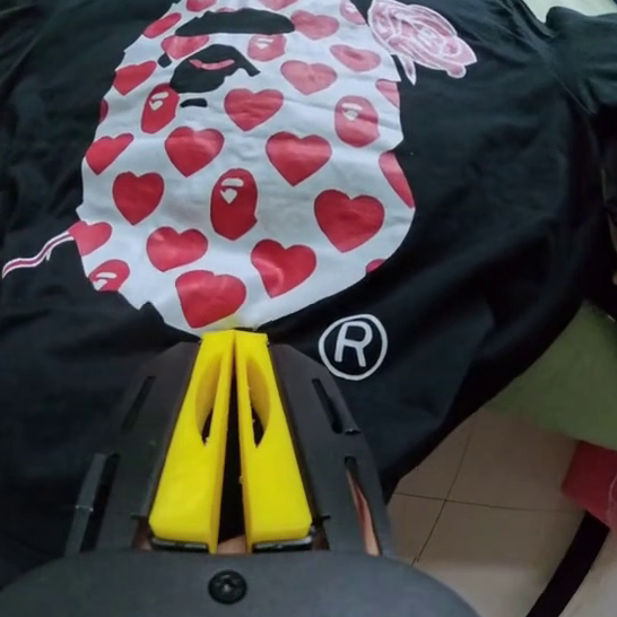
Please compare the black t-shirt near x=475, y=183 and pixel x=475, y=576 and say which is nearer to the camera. The black t-shirt near x=475, y=183.
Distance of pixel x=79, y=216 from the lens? 187mm.
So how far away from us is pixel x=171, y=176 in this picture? 191mm.
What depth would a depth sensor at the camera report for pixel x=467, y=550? 666mm.
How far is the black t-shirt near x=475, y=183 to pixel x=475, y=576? 1027mm.
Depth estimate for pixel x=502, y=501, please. 696mm.
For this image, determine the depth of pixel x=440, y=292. 187mm.
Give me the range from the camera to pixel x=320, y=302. 182mm.
